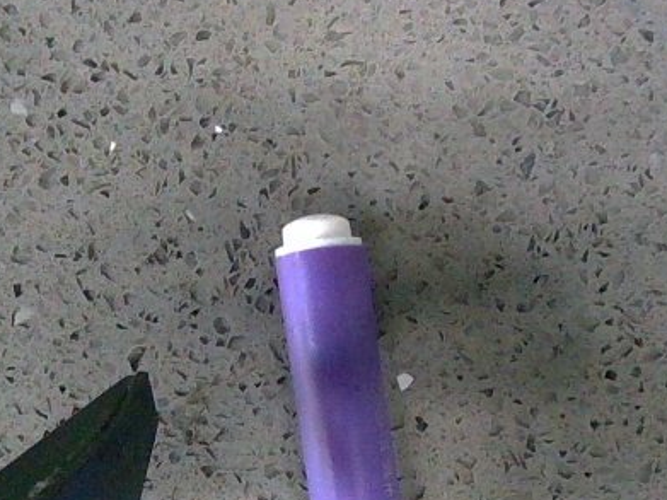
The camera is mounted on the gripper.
* **can see the purple pen:** YES
* **depth to point (621, 497) (centimeters):** 12.3
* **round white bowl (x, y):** Not in frame
* **Euclidean point (123, 173)–point (324, 91) (centimeters):** 4.2
